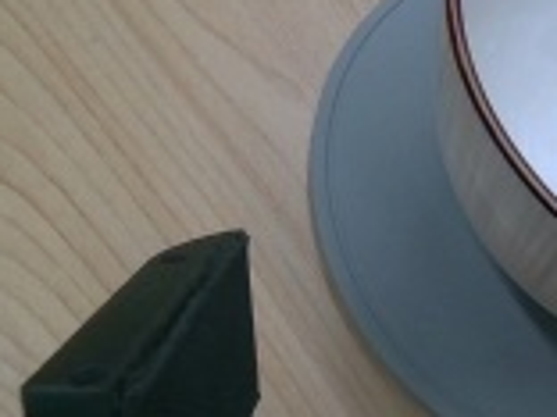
Input: Give the 3D distance separating the grey plate near column 415, row 276 and the point at column 223, row 322. Round it.
Output: 4 in
Input: What is the depth value of the point at column 426, row 336? Round it.
Output: 7 in
Input: the depth at the grey plate near column 415, row 276? Round it.
Output: 7 in
Input: What depth would a depth sensor at the camera report for the point at column 130, row 112? Round it.
Output: 8 in
